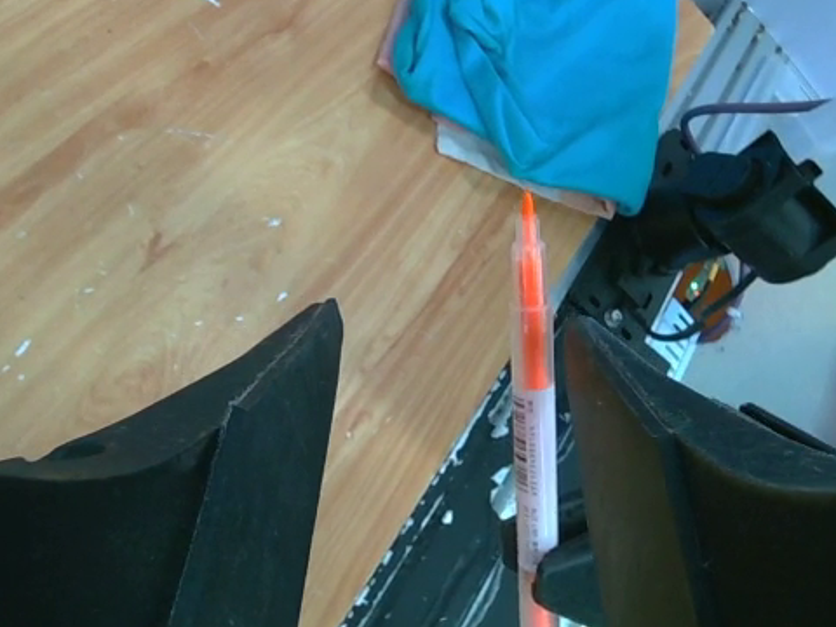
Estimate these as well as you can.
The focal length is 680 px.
| the pen z distance from camera | 0.154 m |
| TCP to the crumpled teal cloth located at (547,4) along tool axis | 0.375 m |
| the pen horizontal side vs hand | right |
| end effector lateral offset to the crumpled teal cloth | 0.063 m right |
